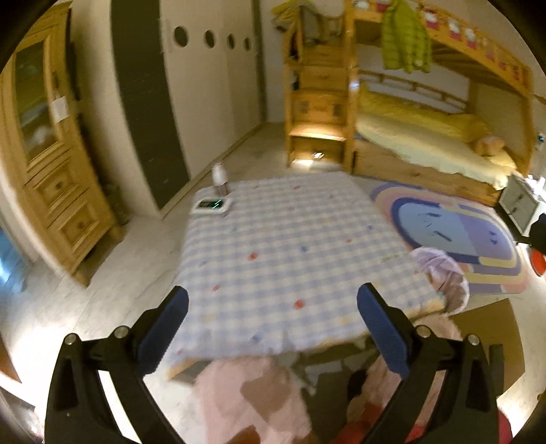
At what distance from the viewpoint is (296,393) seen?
0.886ft

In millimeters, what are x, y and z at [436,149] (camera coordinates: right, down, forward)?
(1176, -586, 1082)

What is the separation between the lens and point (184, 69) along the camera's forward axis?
3.224 ft

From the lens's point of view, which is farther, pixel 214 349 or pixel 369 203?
pixel 369 203

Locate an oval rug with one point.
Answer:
(454, 236)

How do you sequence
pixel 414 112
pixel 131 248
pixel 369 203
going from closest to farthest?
1. pixel 369 203
2. pixel 131 248
3. pixel 414 112

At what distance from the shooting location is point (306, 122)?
159.2 cm

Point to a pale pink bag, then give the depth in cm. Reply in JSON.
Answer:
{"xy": [444, 277], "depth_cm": 52.2}

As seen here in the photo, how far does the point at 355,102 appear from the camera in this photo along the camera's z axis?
109.6 centimetres

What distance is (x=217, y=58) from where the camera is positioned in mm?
1252

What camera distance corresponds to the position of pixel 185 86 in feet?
3.486

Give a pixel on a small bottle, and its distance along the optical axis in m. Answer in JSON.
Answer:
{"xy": [220, 178], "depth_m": 0.513}

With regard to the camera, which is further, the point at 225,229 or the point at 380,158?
the point at 380,158

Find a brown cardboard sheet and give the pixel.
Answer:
(485, 342)

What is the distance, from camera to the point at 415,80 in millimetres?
1654

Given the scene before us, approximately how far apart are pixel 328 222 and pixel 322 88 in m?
1.798

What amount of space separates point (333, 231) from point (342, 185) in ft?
0.643

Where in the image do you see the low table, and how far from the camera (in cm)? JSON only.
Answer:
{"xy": [290, 246], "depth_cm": 40.2}

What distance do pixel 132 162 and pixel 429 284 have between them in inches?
52.31

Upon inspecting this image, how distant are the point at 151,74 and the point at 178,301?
1273mm

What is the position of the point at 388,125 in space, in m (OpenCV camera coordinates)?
(0.893, -0.814, 1.296)

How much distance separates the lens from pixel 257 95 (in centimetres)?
216.2
